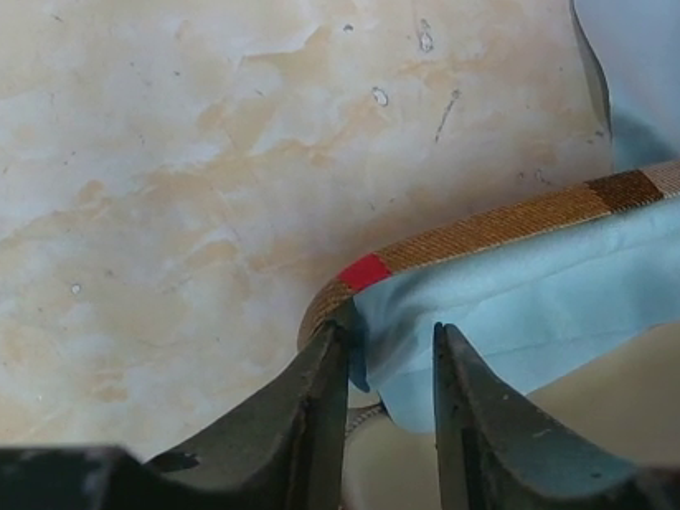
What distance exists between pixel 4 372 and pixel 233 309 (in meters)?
0.06

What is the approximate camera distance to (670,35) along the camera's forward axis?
22.1cm

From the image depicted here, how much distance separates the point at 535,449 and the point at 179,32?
155mm

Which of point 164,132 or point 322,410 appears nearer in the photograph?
point 322,410

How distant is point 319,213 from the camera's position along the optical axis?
19.1 centimetres

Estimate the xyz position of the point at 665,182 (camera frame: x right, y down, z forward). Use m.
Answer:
(0.082, -0.018, 0.156)

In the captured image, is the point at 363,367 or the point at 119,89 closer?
the point at 363,367

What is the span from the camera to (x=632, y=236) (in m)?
0.16

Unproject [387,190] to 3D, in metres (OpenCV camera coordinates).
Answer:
(0.014, -0.019, 0.196)

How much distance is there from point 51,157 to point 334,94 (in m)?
0.08

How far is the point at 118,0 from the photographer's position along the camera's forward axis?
18.2 cm

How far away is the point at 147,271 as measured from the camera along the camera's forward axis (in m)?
0.18

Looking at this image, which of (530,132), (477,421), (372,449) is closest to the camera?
(477,421)

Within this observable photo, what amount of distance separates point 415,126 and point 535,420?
0.13 m

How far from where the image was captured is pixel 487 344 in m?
0.18

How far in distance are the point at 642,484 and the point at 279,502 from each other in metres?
0.04

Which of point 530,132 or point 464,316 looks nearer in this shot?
point 464,316

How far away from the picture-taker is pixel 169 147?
0.18 m

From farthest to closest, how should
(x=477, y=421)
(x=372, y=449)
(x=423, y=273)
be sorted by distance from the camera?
1. (x=372, y=449)
2. (x=423, y=273)
3. (x=477, y=421)

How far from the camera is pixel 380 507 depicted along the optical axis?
151 millimetres

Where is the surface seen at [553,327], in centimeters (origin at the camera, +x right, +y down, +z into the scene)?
(6.3, 2.1, 18.6)

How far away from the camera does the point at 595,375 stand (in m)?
0.19

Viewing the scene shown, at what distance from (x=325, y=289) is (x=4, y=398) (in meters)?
0.09
